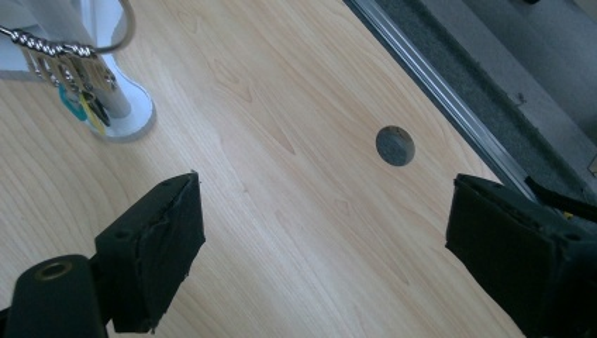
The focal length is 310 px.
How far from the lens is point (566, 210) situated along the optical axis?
40.85 inches

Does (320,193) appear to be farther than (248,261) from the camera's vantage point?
Yes

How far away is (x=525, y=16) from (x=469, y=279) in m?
1.604

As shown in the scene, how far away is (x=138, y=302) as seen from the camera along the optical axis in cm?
6.4

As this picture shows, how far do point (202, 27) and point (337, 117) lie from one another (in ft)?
0.582

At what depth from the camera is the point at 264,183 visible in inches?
11.86

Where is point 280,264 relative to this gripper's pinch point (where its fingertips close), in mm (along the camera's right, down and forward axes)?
(-25, 82, 173)

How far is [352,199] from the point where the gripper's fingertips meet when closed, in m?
0.214

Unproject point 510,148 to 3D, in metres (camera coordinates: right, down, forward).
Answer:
(0.815, -0.077, 1.166)

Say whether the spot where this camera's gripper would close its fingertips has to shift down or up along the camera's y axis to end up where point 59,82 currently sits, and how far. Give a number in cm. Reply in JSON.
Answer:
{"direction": "up", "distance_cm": 6.2}

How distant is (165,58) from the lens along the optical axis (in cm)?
31.2

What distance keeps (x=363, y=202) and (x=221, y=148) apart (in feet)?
0.510

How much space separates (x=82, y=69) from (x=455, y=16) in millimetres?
1482

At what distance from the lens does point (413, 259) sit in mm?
318

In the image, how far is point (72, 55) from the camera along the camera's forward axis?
0.177m

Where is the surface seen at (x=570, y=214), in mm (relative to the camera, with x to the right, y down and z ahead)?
(956, 162, 1064)

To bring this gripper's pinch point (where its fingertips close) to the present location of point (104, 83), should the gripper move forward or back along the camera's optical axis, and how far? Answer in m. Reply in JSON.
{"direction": "forward", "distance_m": 0.090}

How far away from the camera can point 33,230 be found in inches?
9.62

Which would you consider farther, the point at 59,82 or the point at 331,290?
the point at 331,290

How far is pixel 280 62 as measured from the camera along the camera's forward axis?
343 millimetres

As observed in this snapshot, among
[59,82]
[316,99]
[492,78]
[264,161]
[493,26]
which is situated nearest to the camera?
[59,82]

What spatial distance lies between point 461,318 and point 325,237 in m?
0.166

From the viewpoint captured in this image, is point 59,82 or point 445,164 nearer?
point 59,82

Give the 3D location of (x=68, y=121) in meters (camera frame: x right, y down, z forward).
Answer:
(-0.207, -0.042, 0.273)

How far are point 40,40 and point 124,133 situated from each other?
108 millimetres

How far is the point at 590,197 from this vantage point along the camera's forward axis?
3.943ft

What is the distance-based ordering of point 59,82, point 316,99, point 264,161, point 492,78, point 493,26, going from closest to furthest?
1. point 59,82
2. point 264,161
3. point 316,99
4. point 492,78
5. point 493,26
